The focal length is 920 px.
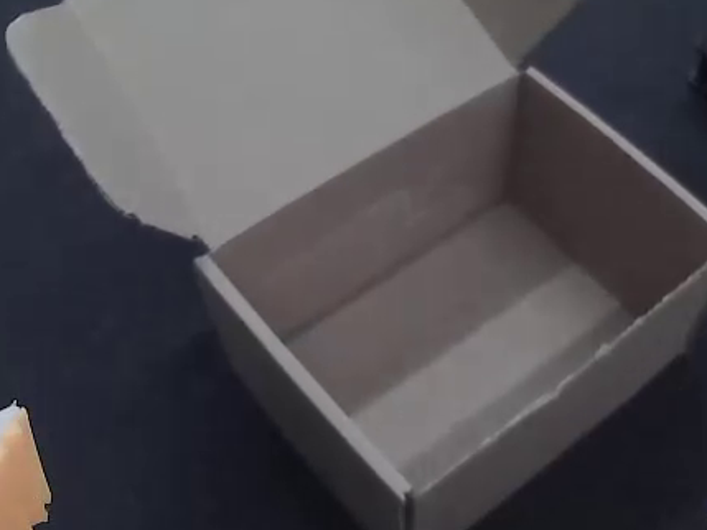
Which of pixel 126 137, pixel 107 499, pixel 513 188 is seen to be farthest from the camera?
pixel 513 188

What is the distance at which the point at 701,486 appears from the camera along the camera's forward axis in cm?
36.5

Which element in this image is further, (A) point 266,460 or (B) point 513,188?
(B) point 513,188

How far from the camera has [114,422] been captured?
1.308ft

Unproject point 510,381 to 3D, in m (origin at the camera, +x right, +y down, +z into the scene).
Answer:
(0.070, 0.052, 0.400)

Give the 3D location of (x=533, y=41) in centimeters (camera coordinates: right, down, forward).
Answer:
(7.7, -9.7, 37.7)

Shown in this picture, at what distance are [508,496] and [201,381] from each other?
14.7cm

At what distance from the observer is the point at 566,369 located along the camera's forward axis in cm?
40.2

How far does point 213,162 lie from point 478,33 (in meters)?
0.133

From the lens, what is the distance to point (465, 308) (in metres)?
0.423

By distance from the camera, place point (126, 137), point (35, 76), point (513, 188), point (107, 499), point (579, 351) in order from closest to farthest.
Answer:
point (35, 76), point (126, 137), point (107, 499), point (579, 351), point (513, 188)

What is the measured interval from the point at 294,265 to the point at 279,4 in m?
0.112

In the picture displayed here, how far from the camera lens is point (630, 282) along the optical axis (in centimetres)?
40.5

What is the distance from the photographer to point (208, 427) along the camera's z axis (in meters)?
0.396

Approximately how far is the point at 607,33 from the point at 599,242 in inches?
7.69

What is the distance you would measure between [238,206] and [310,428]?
8.9 cm

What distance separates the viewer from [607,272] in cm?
41.8

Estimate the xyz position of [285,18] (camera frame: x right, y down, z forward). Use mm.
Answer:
(-29, -103, 369)

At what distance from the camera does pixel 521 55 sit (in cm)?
38.5

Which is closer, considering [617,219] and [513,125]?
[617,219]

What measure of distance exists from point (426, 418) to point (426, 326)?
4.7 centimetres

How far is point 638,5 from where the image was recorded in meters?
0.559
